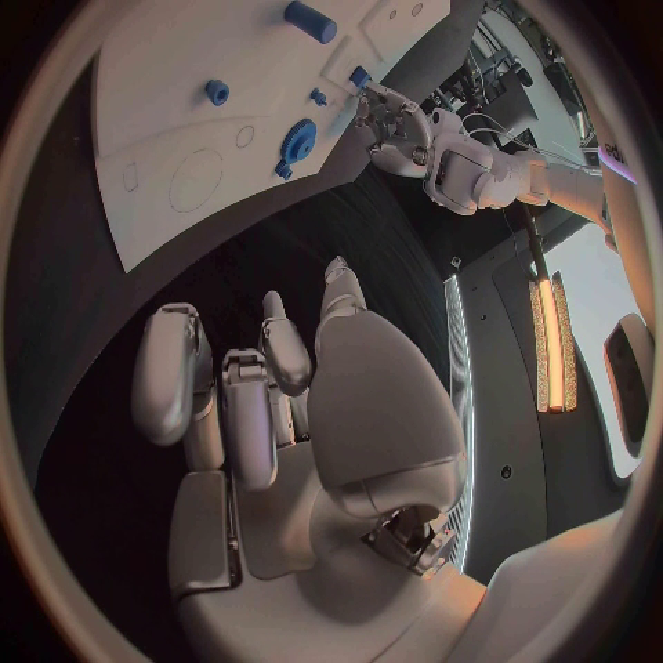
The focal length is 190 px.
Please tell me the depth of the point at (210, 180) as seen from the camera. Answer in a sentence.
It's 0.15 metres away.

Compute the depth of the point at (463, 241) in camera coordinates. Answer in a sentence.
The camera is 2.15 metres from the point at (463, 241).

is the point at (203, 169) further away than 0.08 metres from cam
Answer yes or no.
yes

1 metre — is the point at (416, 212) closer than that to the camera? Answer yes or no.
no

camera to the point at (348, 192) distance pls
Tell me briefly.
1.44 metres.

how far is it the point at (210, 180) to the point at (203, 169)
Tell me briefly.
Around 0.02 metres.

Along the viewing direction, how far away is the point at (283, 154)? Tell me briefly.
0.21 metres, roughly.

How far from the camera would you say the point at (491, 355) is? Tell me briefly.
Close to 1.30 metres.

